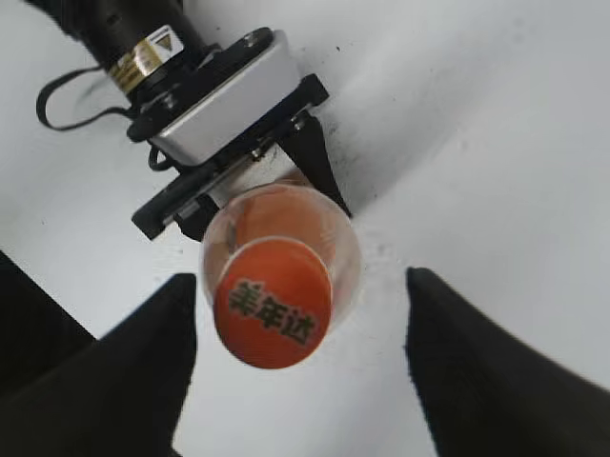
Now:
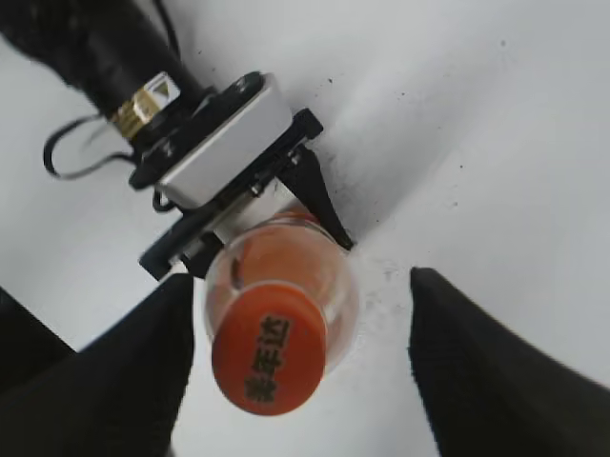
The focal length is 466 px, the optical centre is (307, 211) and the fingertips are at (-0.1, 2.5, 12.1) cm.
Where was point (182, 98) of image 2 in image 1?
[185, 53]
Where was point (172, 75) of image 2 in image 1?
[175, 29]
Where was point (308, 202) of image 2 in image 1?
[308, 171]
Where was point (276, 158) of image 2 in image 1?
[279, 122]
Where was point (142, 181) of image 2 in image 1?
[140, 133]
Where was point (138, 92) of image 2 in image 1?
[140, 44]
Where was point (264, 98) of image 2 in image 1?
[272, 55]
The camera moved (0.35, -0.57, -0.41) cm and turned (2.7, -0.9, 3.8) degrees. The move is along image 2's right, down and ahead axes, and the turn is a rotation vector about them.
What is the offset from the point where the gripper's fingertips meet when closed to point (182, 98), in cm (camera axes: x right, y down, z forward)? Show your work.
Same point in image 1: (185, 53)
Lens distortion: small
Without the rotation = (185, 53) rotated by (-2.7, 0.9, -3.8) degrees = (185, 86)
Disparity in y = 86 − 98 = -12 px
Pixels from centre = 86 − 211 = -125 px
Depth = (focal length × move down − pixels from centre × move ahead) ÷ disparity = (466 × (-0.57) − (-125) × (-0.41)) ÷ (-12) = (-265.62 − 51.25) ÷ (-12) = -316.87 ÷ (-12) = 26.4 cm
Right of the camera = (x − centre x) × depth ÷ focal length = (182 − 307) × 26.4 ÷ 466 = -7.1 cm
Down from the camera = (y − centre y) × depth ÷ focal length = (98 − 211) × 26.4 ÷ 466 = -6.4 cm
Offset = (right, down, depth) − fingertips = (-7.1, -6.4, 26.4) − (-0.1, 2.5, 12.1) = (-7.0, -8.9, 14.3) cm
Between the fingers? no
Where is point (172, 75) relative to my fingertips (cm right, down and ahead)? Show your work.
Same point in image 1: (175, 29)
Lens distortion: small
Without the rotation = (175, 29) rotated by (-2.7, 0.9, -3.8) degrees = (174, 63)
Disparity in y = 63 − 75 = -12 px
Pixels from centre = 63 − 211 = -148 px
Depth = (focal length × move down − pixels from centre × move ahead) ÷ disparity = (466 × (-0.57) − (-148) × (-0.41)) ÷ (-12) = (-265.62 − 60.68) ÷ (-12) = -326.3 ÷ (-12) = 27.2 cm
Right of the camera = (x − centre x) × depth ÷ focal length = (172 − 307) × 27.2 ÷ 466 = -7.9 cm
Down from the camera = (y − centre y) × depth ÷ focal length = (75 − 211) × 27.2 ÷ 466 = -7.9 cm
Offset = (right, down, depth) − fingertips = (-7.9, -7.9, 27.2) − (-0.1, 2.5, 12.1) = (-7.8, -10.4, 15.1) cm
Between the fingers? no
